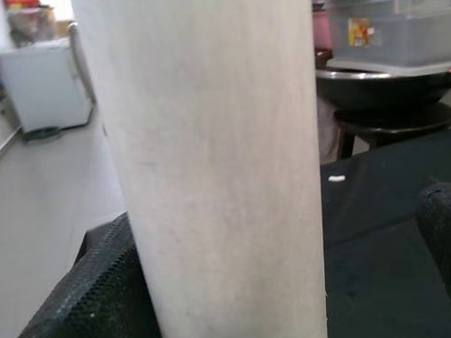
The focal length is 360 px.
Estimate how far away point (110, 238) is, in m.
0.072
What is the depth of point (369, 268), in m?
0.348
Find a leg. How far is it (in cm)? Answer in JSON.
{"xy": [214, 159], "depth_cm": 5.1}
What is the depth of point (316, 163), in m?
0.062
